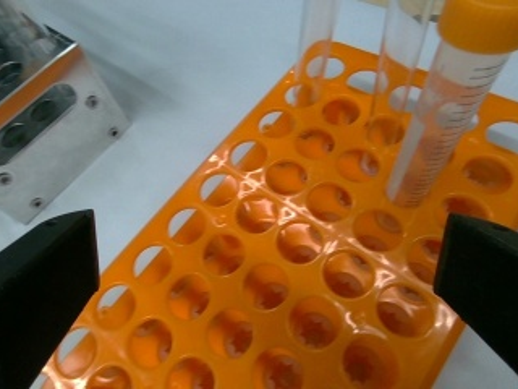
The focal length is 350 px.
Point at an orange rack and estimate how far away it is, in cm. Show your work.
Position in the image: (264, 294)
Edge pixels: (182, 187), (455, 338)
Size in the image = √((455 - 182)² + (338 - 187)²) = 312 px
Physical size ≈ 12.2 cm
Distance from the camera = focal length · physical size / size in the image = 350 · 12.2 / 312 = 13.7 cm
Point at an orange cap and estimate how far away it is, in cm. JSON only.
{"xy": [486, 26], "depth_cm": 8.2}
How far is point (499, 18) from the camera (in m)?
0.080
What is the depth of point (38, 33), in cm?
21.2
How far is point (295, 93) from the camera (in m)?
0.179
